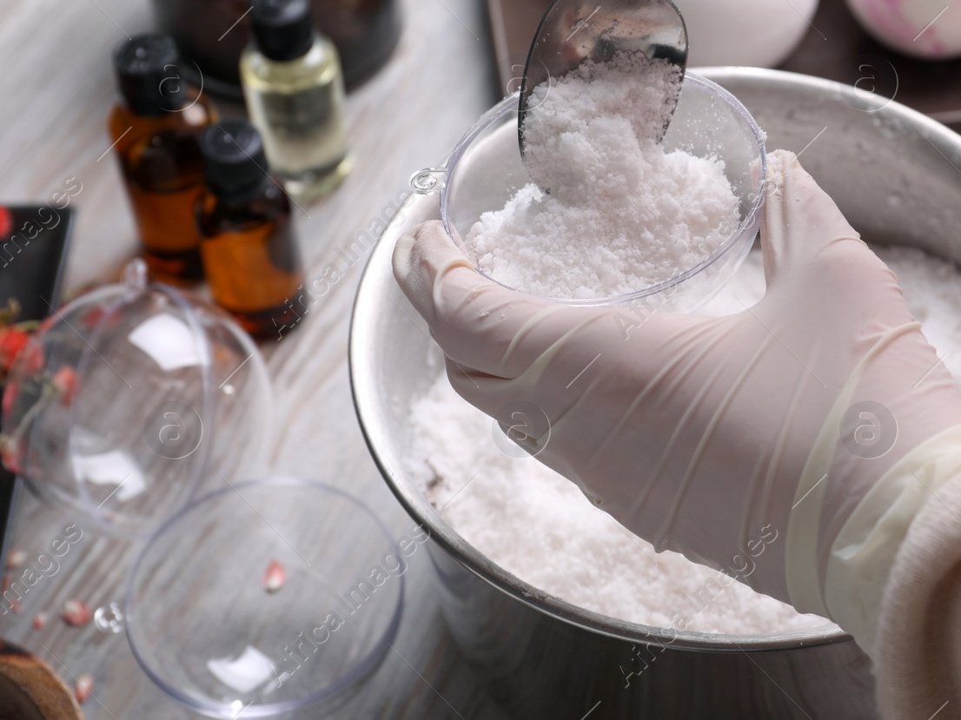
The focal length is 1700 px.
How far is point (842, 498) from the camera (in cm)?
38.3
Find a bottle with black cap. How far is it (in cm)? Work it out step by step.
Position in the image: (160, 152)
Edge pixels: (146, 36), (174, 280)
Size in pixels = √((174 − 146)² + (280 − 36)²) = 246 px
Actual size ≈ 8.1 cm
Depth = focal length × actual size ÷ size in pixels = 1700 × 8.1 ÷ 246 = 56.0 cm
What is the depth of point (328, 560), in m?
0.51
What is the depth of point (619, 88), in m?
0.43
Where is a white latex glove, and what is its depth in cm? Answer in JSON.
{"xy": [725, 400], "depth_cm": 39.4}
